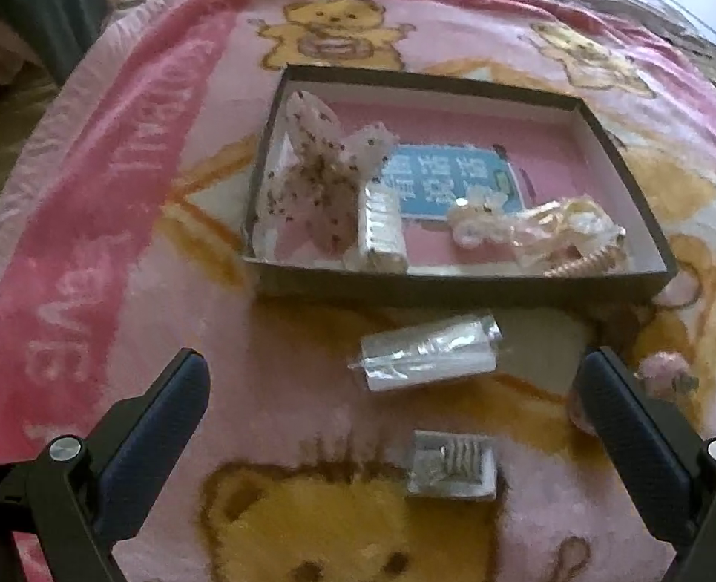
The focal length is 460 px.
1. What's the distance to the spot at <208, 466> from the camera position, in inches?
Around 8.5 in
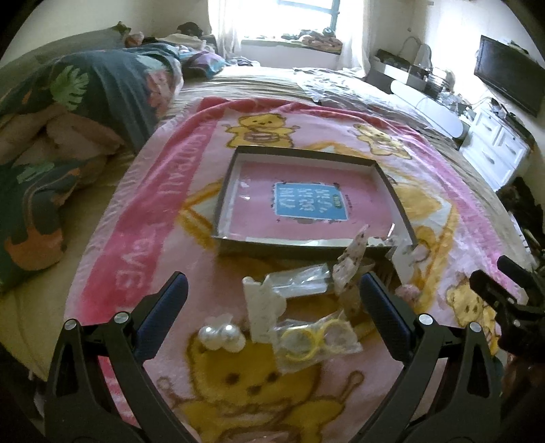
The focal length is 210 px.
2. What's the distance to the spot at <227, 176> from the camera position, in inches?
Around 13.2 in
